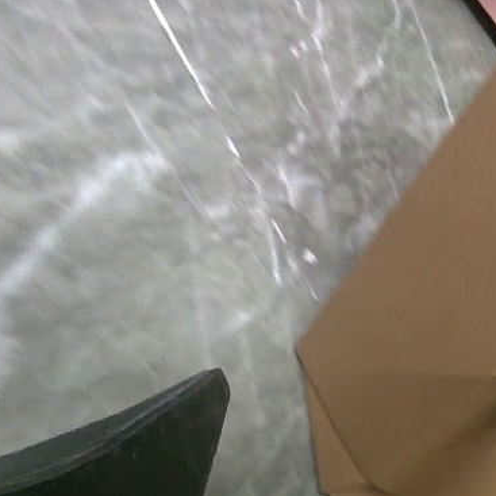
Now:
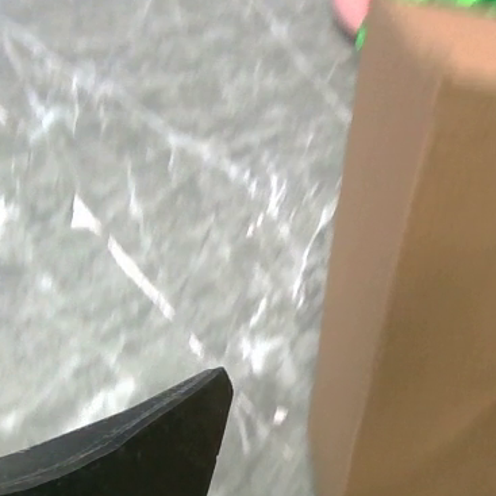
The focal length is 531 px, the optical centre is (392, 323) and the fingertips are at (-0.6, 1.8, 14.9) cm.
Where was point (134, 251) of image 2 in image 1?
[170, 6]
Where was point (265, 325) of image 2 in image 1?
[302, 159]
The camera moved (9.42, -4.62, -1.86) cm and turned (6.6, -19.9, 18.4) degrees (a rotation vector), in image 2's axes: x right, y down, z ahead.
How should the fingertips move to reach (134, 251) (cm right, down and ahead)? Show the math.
In image 1: (170, 6)
Lens distortion: small
Without the rotation = (170, 6) rotated by (-6.6, 19.9, -18.4) degrees = (304, 155)
Parallax in x = 304 - 134 = 170 px
Pixels from centre = 304 - 392 = -88 px
Depth = (focal length * move right - pixels from centre * move ahead) / parallax = (531 * 9.42 - (-88) * (-1.86)) / 170 = (5002.02 - 163.68) / 170 = 4838.34 / 170 = 28.5 cm
Right of the camera ~ -14.0 cm
Down from the camera ~ -3.9 cm
Offset = (right, down, depth) - fingertips = (-14.0, -3.9, 28.5) - (-0.6, 1.8, 14.9) = (-13.4, -5.7, 13.6) cm
Between the fingers? no
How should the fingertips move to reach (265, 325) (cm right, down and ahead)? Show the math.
In image 1: (302, 159)
Lens distortion: small
Without the rotation = (302, 159) rotated by (-6.6, 19.9, -18.4) degrees = (449, 231)
Parallax in x = 449 - 265 = 184 px
Pixels from centre = 449 - 392 = 57 px
Depth = (focal length * move right - pixels from centre * move ahead) / parallax = (531 * 9.42 - 57 * (-1.86)) / 184 = (5002.02 - (-106.02)) / 184 = 5108.04 / 184 = 27.8 cm
Right of the camera = (x - centre x) * depth / focal length = (265 - 392) * 27.8 / 531 = -6.6 cm
Down from the camera = (y - centre y) * depth / focal length = (325 - 323) * 27.8 / 531 = 0.1 cm
Offset = (right, down, depth) - fingertips = (-6.6, 0.1, 27.8) - (-0.6, 1.8, 14.9) = (-6.0, -1.7, 12.9) cm
Between the fingers? no
